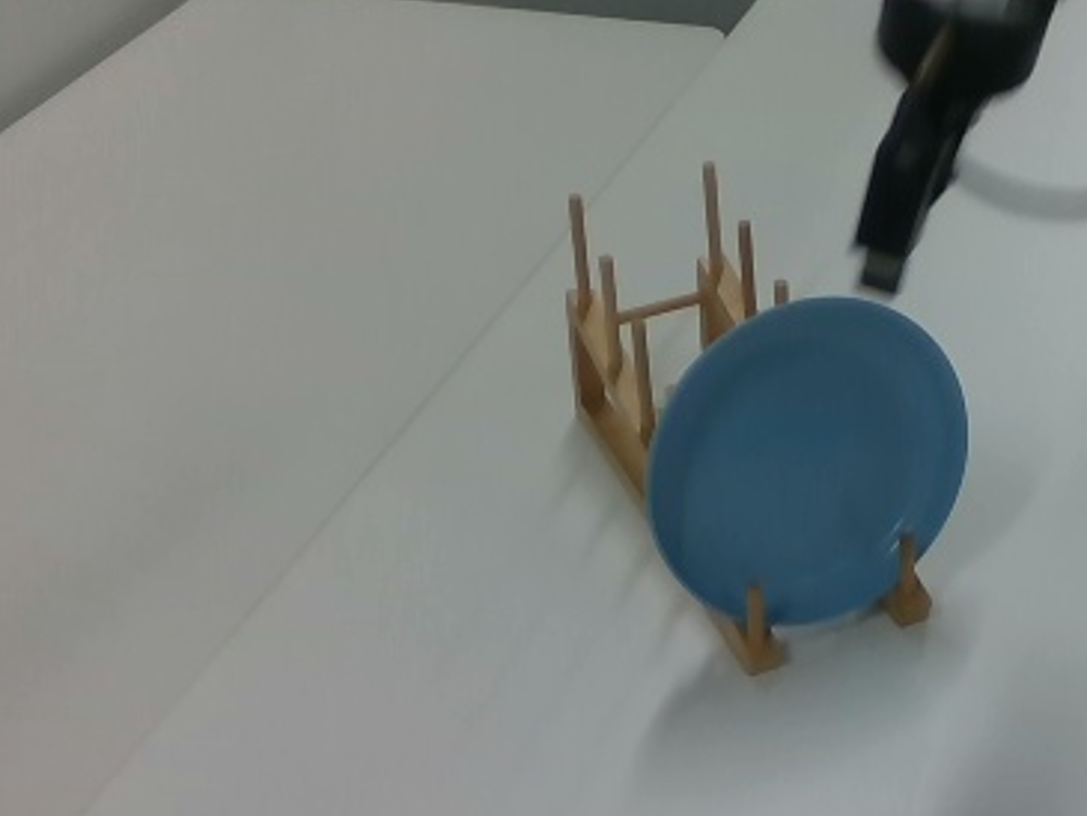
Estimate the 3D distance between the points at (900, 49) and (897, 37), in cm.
0.5
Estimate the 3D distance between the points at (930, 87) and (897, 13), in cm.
3.6
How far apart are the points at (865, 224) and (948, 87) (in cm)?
7.3
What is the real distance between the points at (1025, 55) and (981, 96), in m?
0.026
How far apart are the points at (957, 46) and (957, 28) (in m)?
0.008
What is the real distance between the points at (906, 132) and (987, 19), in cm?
6.9
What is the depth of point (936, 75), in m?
0.810
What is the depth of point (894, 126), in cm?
85.3
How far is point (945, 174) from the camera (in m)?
0.851
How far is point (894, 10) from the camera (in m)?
0.811
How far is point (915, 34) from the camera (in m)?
0.803
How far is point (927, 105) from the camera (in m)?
0.823
